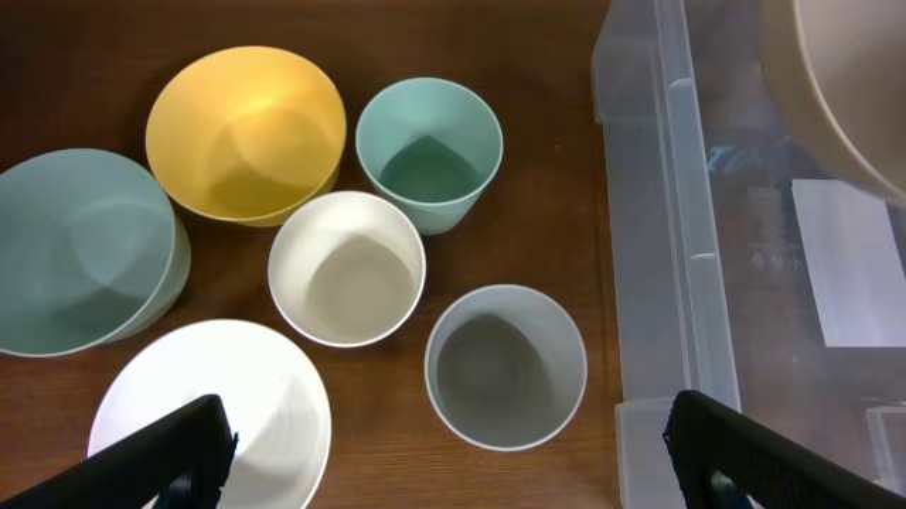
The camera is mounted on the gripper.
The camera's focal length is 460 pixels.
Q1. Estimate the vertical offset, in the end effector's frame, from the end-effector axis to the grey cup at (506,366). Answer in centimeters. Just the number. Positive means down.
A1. 12.0

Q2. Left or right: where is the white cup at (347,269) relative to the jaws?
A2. left

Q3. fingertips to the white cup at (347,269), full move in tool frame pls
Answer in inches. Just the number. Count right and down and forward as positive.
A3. (-2.8, 2.7, 7.8)

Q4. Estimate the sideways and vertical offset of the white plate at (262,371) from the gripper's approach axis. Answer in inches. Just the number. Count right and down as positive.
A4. (-4.6, 4.4)

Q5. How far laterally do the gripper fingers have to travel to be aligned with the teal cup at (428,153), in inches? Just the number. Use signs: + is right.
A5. -0.7

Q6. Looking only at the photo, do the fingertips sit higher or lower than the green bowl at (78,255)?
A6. lower

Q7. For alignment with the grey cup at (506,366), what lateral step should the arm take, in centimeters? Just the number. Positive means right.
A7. 3.3

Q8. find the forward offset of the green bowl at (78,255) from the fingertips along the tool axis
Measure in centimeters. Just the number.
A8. 19.4

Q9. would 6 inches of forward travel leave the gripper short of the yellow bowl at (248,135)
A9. yes

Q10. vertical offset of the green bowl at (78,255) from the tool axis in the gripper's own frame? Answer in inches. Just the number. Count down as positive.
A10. 2.2

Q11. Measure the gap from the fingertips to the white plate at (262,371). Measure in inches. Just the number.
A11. 8.6

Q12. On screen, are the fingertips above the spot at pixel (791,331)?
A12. no

